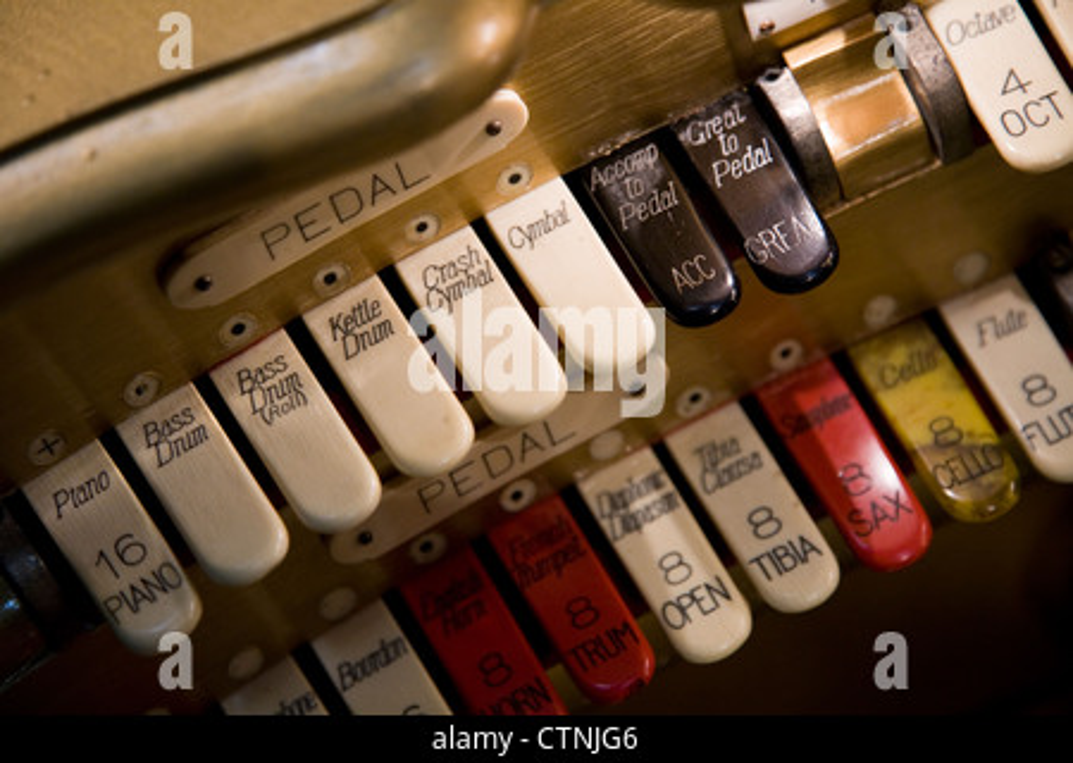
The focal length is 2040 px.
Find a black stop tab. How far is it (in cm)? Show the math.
Location: (759, 194)
Opposite edges: (706, 108), (814, 284)
Apparent size = sqrt((814 - 706)^2 + (284 - 108)^2) = 206 px
Real size: about 3.4 cm
Distance from the camera = focal length * real size / apparent size = 2040 * 3.4 / 206 = 33.7 cm
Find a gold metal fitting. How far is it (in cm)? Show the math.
Location: (861, 106)
Opposite edges: (828, 32), (892, 180)
Apparent size = sqrt((892 - 828)^2 + (180 - 32)^2) = 161 px
Real size: about 2.8 cm
Distance from the camera = focal length * real size / apparent size = 2040 * 2.8 / 161 = 35.5 cm
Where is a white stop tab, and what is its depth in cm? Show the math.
Location: (115, 549)
Opposite edges: (58, 463), (170, 630)
Apparent size = sqrt((170 - 58)^2 + (630 - 463)^2) = 201 px
Real size: about 3.3 cm
Distance from the camera = focal length * real size / apparent size = 2040 * 3.3 / 201 = 33.5 cm
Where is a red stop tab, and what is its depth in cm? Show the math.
Location: (847, 466)
Opposite edges: (790, 373), (909, 563)
Apparent size = sqrt((909 - 790)^2 + (563 - 373)^2) = 224 px
Real size: about 4.2 cm
Distance from the camera = focal length * real size / apparent size = 2040 * 4.2 / 224 = 38.2 cm
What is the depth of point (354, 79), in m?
0.28
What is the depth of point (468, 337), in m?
0.34
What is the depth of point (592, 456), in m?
0.39
